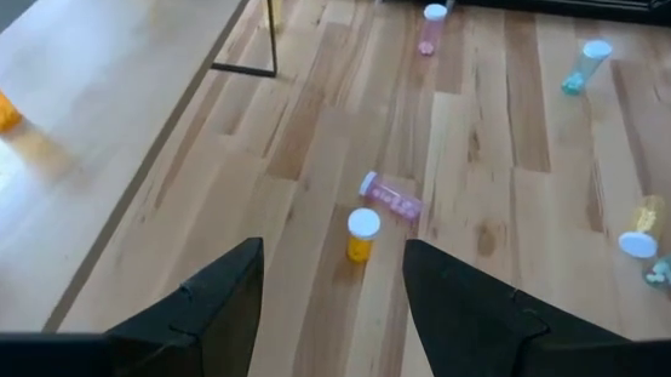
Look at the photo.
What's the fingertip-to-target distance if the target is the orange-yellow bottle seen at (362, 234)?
Around 223 millimetres, I'd say.
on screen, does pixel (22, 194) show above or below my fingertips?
In the picture, pixel (22, 194) is above the fingertips.
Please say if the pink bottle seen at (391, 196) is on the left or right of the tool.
Confirmed: right.
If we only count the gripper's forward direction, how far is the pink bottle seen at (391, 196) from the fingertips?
I'd say 283 millimetres.
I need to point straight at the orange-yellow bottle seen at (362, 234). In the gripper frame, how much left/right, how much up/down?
Move 37 millimetres right and 92 millimetres down.
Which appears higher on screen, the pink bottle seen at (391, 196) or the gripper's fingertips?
In the frame, the pink bottle seen at (391, 196) appears higher than the gripper's fingertips.
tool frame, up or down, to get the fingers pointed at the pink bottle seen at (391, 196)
It's down in the gripper's frame.
